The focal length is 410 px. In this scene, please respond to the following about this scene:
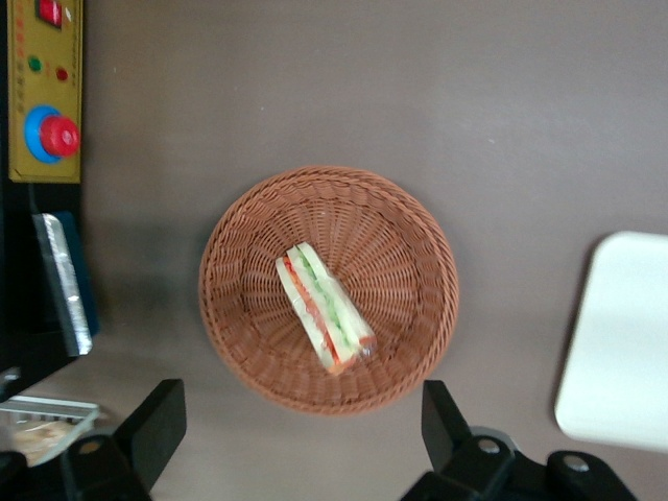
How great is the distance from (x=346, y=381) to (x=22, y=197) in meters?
0.401

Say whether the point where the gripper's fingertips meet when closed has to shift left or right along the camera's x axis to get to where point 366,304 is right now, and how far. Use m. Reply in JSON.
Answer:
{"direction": "right", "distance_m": 0.048}

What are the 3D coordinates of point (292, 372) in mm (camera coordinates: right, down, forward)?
(-55, 146, 509)

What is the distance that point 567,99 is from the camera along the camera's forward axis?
17.49 inches

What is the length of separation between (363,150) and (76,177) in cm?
33.9

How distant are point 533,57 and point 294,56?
0.864 ft

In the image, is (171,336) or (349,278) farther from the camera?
(171,336)

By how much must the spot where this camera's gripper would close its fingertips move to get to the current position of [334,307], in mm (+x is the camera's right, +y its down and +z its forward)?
(10, 0, 252)

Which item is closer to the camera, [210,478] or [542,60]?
[542,60]

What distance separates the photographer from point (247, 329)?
1.663 feet

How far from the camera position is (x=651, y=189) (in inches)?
17.96

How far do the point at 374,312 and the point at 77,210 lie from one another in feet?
1.257

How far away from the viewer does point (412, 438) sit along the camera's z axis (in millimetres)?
543

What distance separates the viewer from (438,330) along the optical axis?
450 millimetres

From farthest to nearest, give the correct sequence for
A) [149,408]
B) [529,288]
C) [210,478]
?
1. [210,478]
2. [529,288]
3. [149,408]

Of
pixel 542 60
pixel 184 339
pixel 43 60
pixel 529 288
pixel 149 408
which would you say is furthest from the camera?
pixel 184 339

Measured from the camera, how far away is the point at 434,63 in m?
0.447

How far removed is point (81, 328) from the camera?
1.398 ft

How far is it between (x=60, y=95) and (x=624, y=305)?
2.240 feet

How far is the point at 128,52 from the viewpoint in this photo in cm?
46.9

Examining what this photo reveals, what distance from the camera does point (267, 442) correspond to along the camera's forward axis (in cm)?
56.1

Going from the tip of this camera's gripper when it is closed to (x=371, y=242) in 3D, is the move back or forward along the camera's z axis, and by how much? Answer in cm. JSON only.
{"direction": "forward", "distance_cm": 31.2}

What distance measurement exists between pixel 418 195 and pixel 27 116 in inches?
16.15

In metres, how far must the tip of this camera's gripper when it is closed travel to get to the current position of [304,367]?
0.364

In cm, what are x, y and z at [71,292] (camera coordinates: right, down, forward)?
(-27.5, 3.8, 41.7)

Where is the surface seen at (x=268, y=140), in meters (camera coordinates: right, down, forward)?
(-0.080, -0.137, 0.478)

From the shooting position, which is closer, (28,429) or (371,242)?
(371,242)
